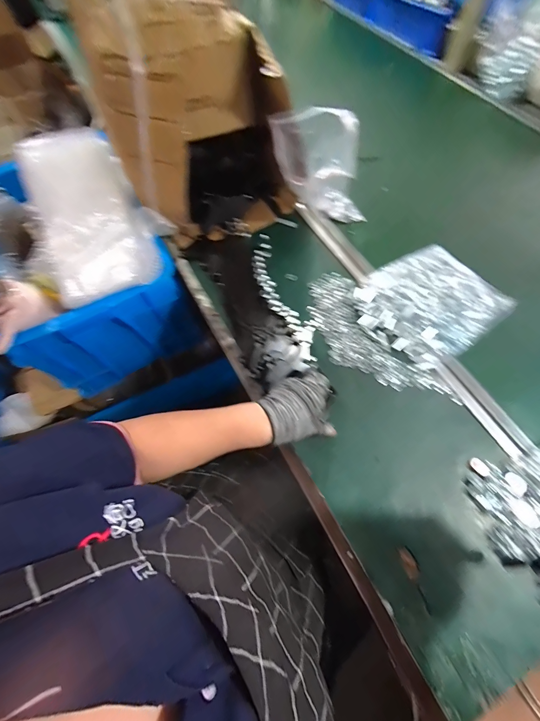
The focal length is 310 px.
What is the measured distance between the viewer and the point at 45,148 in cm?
57.6

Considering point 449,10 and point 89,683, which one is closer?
point 89,683

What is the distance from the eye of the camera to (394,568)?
1.328 ft

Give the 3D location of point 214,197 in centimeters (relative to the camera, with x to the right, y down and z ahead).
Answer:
(-11.6, -34.3, 64.3)

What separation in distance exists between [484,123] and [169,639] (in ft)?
4.991

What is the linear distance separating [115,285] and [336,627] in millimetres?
691

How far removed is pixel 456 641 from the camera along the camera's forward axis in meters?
0.360

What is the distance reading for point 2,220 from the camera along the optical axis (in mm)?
696

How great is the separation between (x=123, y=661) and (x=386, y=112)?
1553mm

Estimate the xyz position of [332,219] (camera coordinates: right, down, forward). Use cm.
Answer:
(13.6, -30.4, 65.9)

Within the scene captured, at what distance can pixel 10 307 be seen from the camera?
534mm

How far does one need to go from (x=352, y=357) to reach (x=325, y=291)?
0.147m

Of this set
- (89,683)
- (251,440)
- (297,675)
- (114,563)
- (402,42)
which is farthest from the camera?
(402,42)

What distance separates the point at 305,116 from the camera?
0.475 m

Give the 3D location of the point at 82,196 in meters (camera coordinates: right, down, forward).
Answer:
(-0.439, -0.382, 0.714)

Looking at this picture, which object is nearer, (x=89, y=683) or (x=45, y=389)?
(x=89, y=683)

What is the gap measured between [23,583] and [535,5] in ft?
4.726

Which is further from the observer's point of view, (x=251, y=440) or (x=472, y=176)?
(x=472, y=176)

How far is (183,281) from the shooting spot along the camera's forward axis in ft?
2.064

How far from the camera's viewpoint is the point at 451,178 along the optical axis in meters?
1.163

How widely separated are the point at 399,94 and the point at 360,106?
143 millimetres

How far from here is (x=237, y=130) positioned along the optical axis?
1.890 feet

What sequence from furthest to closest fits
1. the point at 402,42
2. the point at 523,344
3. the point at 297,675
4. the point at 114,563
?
the point at 402,42
the point at 523,344
the point at 297,675
the point at 114,563
